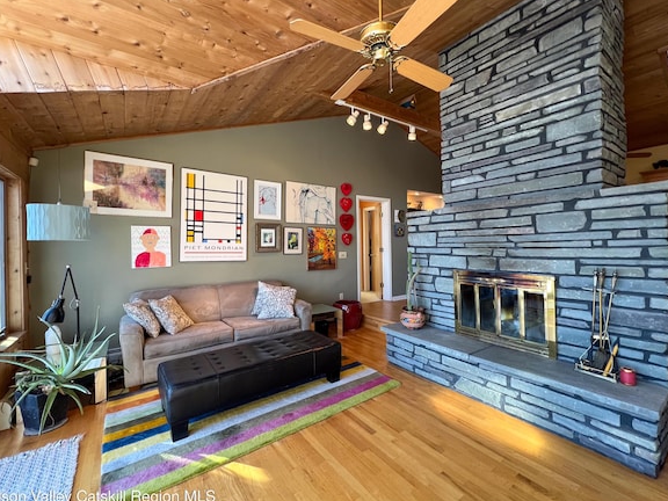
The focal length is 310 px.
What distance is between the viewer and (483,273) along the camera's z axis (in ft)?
9.76

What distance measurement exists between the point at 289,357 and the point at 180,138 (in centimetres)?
305

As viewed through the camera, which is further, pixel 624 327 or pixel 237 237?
pixel 237 237

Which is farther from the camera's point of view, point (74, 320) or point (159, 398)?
point (74, 320)

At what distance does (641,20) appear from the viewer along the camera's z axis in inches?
106

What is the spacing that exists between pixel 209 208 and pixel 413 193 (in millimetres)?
4253

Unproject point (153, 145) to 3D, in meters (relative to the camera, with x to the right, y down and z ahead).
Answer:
(-2.16, -1.27, 3.72)

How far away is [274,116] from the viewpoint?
170 inches

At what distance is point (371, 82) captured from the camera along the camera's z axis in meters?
4.03

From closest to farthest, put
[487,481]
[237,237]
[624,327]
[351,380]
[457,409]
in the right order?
1. [487,481]
2. [624,327]
3. [457,409]
4. [351,380]
5. [237,237]

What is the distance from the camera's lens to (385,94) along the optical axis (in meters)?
4.73

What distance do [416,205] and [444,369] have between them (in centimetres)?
499

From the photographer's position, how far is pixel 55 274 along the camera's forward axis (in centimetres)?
324

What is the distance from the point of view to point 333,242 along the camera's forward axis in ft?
17.4

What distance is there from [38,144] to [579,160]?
4905 mm

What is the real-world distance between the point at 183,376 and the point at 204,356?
1.30 ft

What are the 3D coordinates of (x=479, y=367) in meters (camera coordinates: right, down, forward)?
(1.26, 1.00, 2.63)

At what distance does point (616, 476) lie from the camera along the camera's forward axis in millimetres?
1768

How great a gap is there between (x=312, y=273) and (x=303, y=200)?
1.21m

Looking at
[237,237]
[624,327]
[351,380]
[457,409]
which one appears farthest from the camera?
[237,237]

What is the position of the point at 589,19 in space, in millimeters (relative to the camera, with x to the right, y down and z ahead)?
(1959, -1770, 2239)

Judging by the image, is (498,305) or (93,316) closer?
(498,305)

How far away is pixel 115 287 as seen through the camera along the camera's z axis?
3548 millimetres
